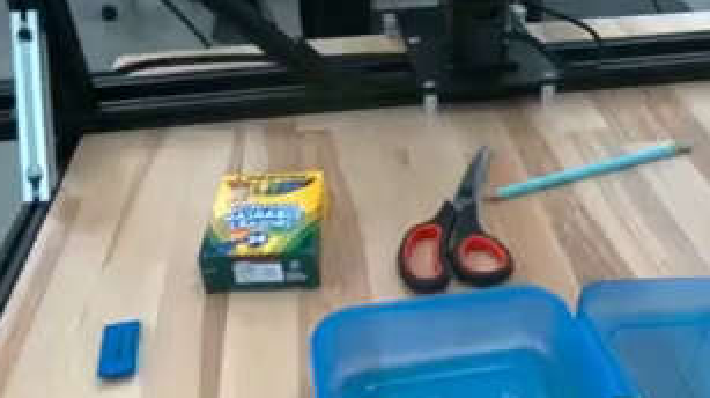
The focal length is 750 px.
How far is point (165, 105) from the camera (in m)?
0.658
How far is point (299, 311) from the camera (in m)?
0.465
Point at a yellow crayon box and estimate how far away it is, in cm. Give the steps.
Pixel: (260, 246)
Edge pixels: (208, 233), (321, 229)
Apparent size = √((321 − 208)² + (233 − 229)²) = 113 px
Physical size ≈ 7.3 cm
Depth = focal length × physical size / apparent size = 750 × 7.3 / 113 = 48.5 cm
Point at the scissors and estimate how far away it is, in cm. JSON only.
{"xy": [449, 246], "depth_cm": 50.0}
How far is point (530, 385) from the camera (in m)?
0.410
